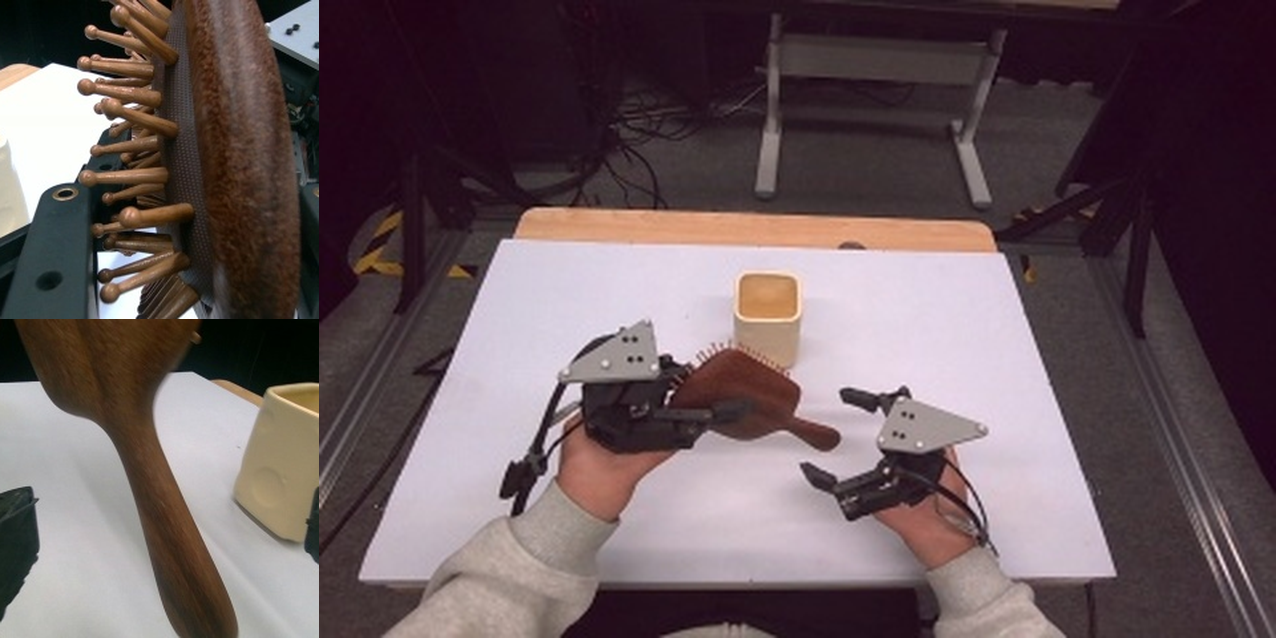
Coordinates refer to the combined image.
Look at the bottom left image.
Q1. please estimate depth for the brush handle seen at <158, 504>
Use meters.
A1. The depth is 0.115 m.

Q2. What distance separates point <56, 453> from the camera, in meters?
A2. Somewhere near 0.314 m.

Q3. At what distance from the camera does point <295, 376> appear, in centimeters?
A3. About 144.7 cm.

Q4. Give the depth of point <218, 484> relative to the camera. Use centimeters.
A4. Point <218, 484> sits about 30.6 cm away.

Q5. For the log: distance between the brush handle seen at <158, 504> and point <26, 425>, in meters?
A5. approx 0.300 m

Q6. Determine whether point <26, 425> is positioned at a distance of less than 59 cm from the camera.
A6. yes

